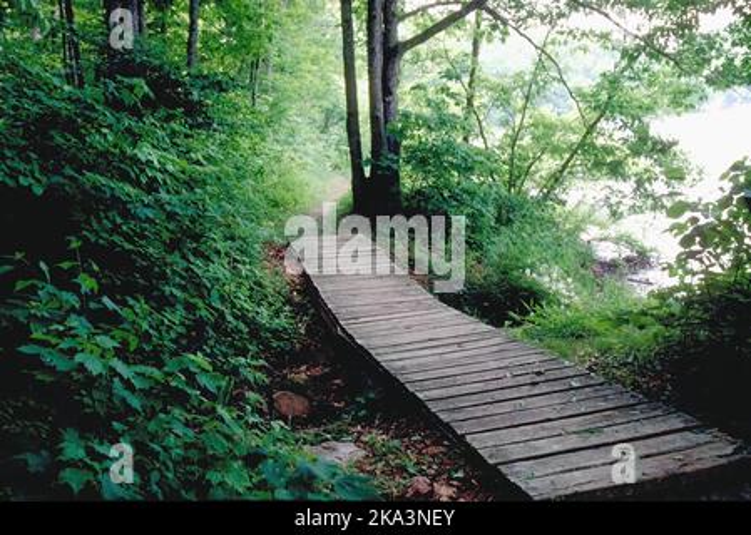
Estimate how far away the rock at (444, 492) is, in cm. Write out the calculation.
Edge pixels: (433, 492), (456, 492)
True span: about 14.5 cm
Span in the image = 456 - 433 = 23 px
Focal length: about 590 px
Depth = focal length * true span / span in the image = 590 * 14.5 / 23 = 372.0 cm
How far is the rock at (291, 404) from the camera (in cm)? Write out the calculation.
Edge pixels: (271, 398), (309, 410)
True span: about 36.5 cm
Span in the image = sqrt((309 - 271)^2 + (410 - 398)^2) = 40 px
Depth = focal length * true span / span in the image = 590 * 36.5 / 40 = 538.4 cm
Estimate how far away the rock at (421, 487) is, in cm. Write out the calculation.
Edge pixels: (407, 489), (433, 489)
True span: about 16.7 cm
Span in the image = 433 - 407 = 26 px
Depth = focal length * true span / span in the image = 590 * 16.7 / 26 = 379.0 cm
